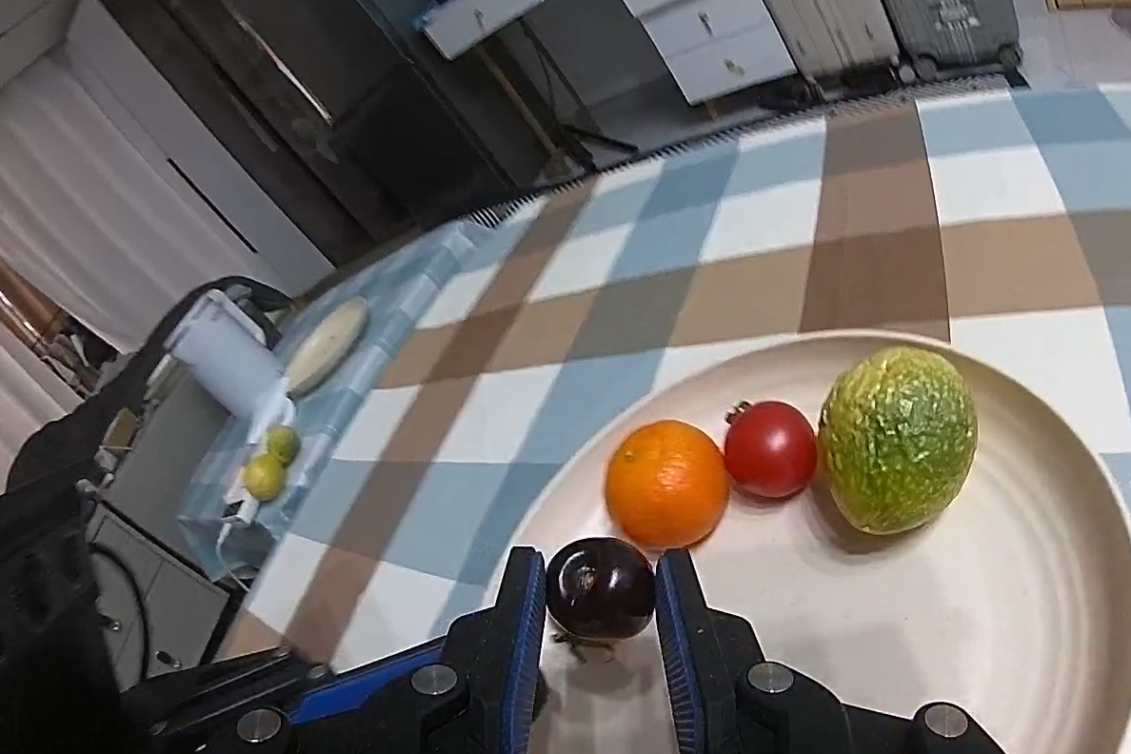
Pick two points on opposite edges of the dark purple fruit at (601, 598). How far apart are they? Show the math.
Real size: about 2.3 cm
Edge pixels: (601, 537), (601, 641)
Size in the image = 641 - 537 = 104 px
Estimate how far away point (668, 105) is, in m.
1.76
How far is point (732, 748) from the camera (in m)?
0.07
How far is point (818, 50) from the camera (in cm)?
122.2
